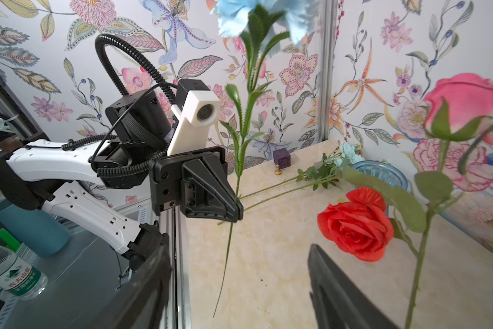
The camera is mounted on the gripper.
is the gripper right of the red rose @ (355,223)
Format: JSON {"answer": false}
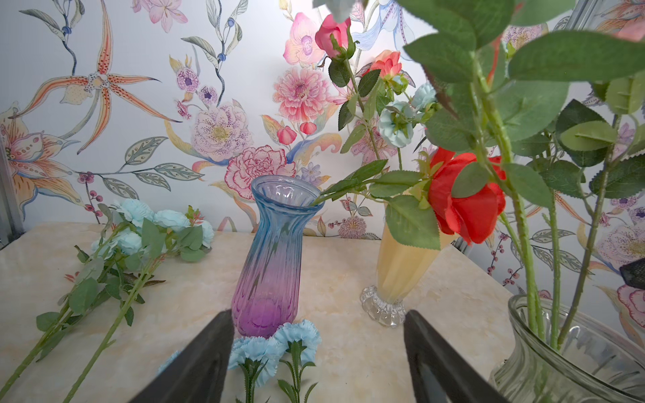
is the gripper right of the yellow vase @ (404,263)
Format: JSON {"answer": false}
